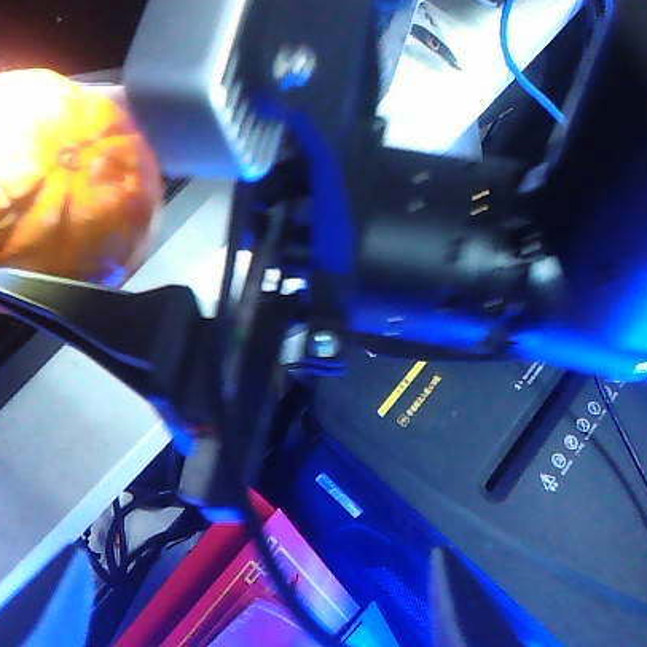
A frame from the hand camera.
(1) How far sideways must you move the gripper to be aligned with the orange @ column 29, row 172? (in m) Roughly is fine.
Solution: Left 0.08 m.
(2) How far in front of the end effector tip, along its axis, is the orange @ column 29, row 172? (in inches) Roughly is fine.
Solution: 5 in.
